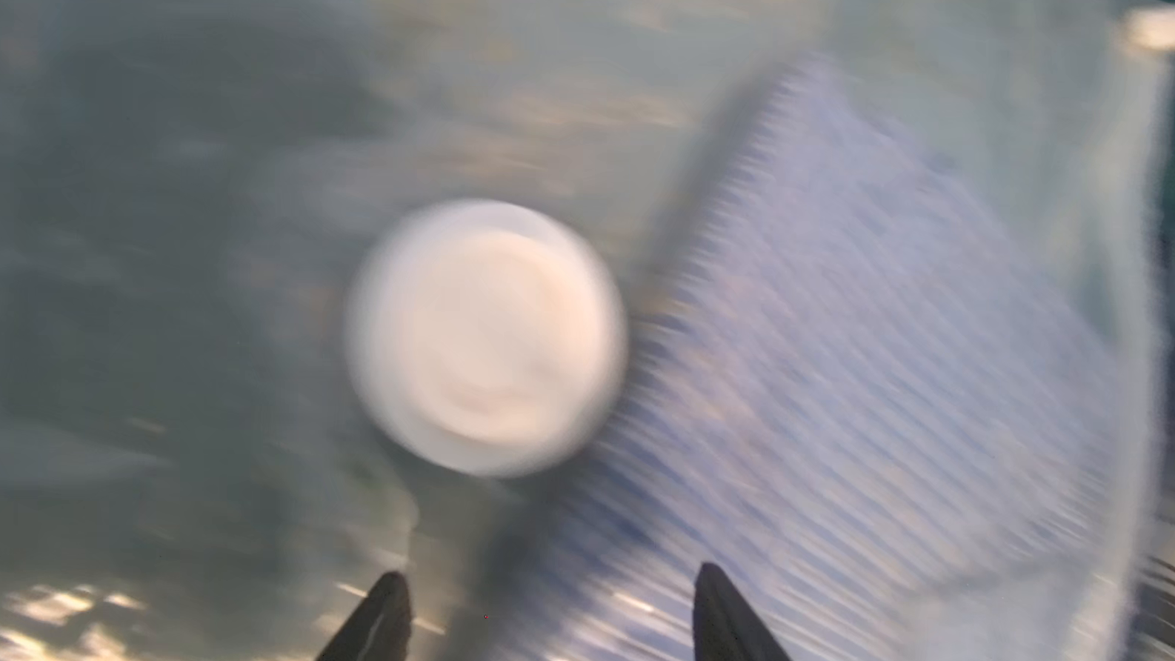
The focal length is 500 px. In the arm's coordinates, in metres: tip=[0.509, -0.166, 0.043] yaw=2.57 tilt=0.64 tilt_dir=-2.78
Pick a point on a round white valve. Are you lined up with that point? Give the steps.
Round white valve: at (487, 338)
Going straight down, the gripper lands at: (516, 499)
Error right in the picture ≈ -0.007 m
Error up in the picture ≈ 0.036 m
Picture right, in the arm's axes = (cos(yaw), sin(yaw)) = (cos(2.57), sin(2.57)) = (-0.841, 0.541)
Picture up, in the arm's axes = (-sin(yaw), cos(yaw)) = (-0.541, -0.841)
Move = error right × picture right + error up × picture up = -0.007 × (-0.841, 0.541) + 0.036 × (-0.541, -0.841) = (-0.014, -0.034) m
Goal = tip + move = (0.509, -0.166) + (-0.014, -0.034) = (0.495, -0.200) m
Length of the move = √((-0.014)² + (-0.034)²) = 0.037 m
Lined up (within 0.02 m)? 0.037 ≥ 0.02, so no
